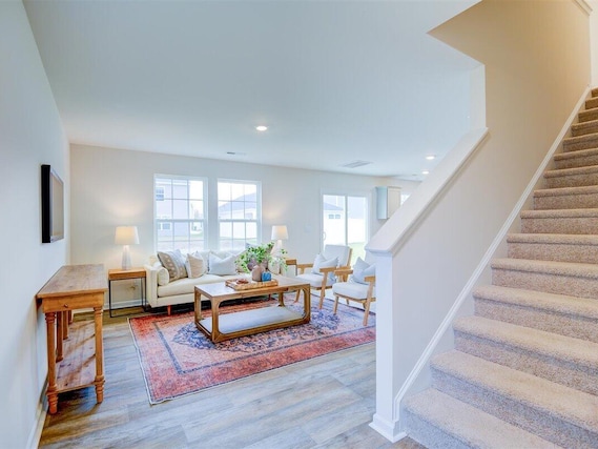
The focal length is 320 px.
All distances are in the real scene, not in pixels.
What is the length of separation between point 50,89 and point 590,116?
5037mm

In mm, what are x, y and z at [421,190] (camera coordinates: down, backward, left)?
(-215, -2097, -784)

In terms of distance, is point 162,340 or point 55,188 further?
point 162,340

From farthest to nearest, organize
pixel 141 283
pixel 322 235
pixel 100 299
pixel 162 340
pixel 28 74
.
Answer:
pixel 322 235, pixel 141 283, pixel 162 340, pixel 100 299, pixel 28 74

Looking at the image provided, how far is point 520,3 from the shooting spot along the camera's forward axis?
9.50ft

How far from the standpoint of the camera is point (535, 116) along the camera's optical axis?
2928 mm

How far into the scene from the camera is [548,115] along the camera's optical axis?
10.1 ft

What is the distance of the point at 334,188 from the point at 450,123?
351cm

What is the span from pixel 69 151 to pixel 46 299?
10.3 feet

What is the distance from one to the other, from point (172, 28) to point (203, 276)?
3.56 meters

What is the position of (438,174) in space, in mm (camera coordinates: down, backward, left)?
(-333, -2168, -920)

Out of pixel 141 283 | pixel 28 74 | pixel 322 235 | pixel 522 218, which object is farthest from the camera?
pixel 322 235

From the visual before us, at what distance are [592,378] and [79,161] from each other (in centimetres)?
557

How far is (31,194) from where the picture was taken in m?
1.89

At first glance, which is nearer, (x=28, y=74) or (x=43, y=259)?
(x=28, y=74)

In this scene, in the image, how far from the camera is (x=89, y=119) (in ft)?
11.1

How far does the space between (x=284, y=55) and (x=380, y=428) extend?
8.10ft

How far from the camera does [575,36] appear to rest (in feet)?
11.8

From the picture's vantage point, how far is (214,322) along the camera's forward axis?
3.30 m

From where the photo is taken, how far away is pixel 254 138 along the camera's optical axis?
14.1 feet

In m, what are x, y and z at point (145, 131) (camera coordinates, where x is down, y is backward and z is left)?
(-1.14, -3.91, 1.90)

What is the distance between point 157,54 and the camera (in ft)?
7.13

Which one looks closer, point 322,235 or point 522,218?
point 522,218
